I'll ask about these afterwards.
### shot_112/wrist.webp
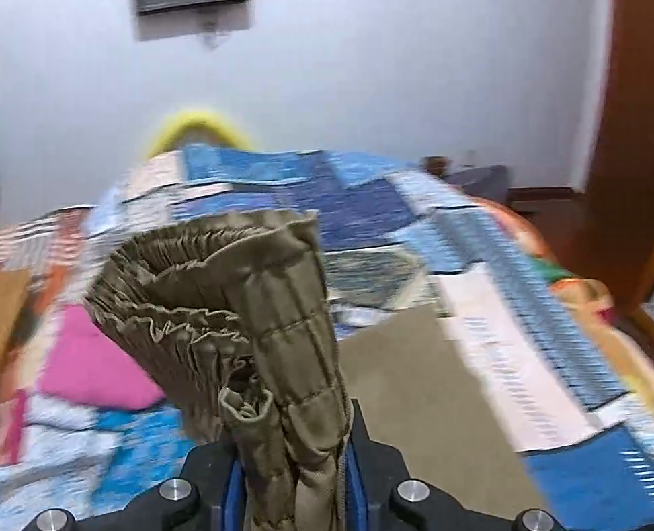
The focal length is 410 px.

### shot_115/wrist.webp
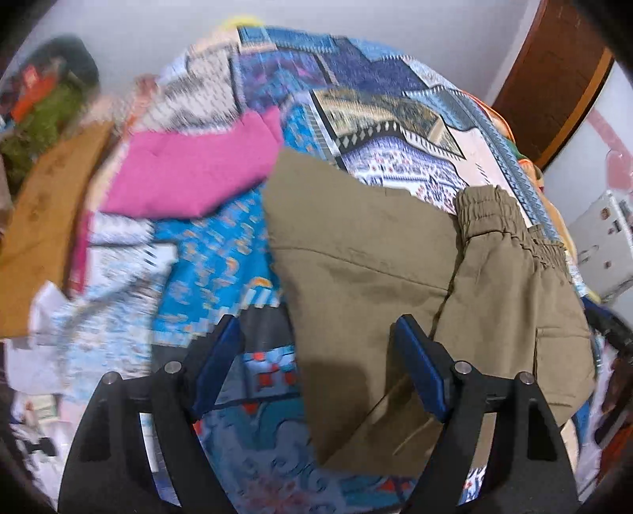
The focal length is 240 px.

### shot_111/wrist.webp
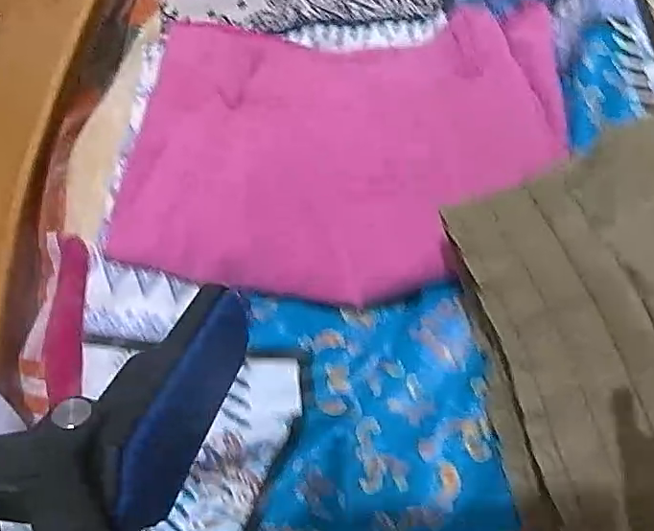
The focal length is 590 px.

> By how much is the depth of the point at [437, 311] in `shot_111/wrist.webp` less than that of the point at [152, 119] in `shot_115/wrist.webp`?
4.9 centimetres
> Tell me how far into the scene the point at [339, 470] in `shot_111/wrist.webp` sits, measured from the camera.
24.8 centimetres
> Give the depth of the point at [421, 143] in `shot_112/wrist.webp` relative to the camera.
179.3 centimetres
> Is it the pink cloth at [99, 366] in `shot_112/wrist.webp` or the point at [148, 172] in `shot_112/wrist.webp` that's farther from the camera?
the point at [148, 172] in `shot_112/wrist.webp`
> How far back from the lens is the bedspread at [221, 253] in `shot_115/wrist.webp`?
19.2 centimetres
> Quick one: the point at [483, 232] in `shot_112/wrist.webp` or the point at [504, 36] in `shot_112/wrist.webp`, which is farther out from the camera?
the point at [504, 36] in `shot_112/wrist.webp`
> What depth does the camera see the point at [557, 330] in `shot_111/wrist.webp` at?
18.6 centimetres
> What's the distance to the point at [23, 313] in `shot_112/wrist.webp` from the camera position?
64.3 centimetres
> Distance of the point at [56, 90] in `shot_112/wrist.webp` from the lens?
117.7 centimetres
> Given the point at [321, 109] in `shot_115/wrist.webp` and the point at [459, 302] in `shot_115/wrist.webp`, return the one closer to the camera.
the point at [459, 302] in `shot_115/wrist.webp`
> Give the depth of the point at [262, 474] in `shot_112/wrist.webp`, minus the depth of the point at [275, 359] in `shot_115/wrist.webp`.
-4.1 centimetres
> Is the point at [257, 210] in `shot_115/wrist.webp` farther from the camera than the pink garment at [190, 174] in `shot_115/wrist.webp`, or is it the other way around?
the pink garment at [190, 174] in `shot_115/wrist.webp`
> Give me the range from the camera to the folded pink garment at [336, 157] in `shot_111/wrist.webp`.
31.8 centimetres
